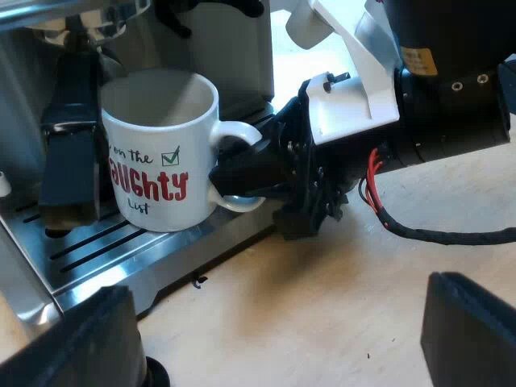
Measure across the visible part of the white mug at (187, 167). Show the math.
Real size ≈ 11.5 cm
Edge pixels: (172, 69), (196, 224)
Size in pixels = √((196 - 172)² + (224 - 69)²) = 157 px
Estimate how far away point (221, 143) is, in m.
0.338
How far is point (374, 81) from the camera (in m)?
0.264
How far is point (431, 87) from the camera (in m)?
0.257
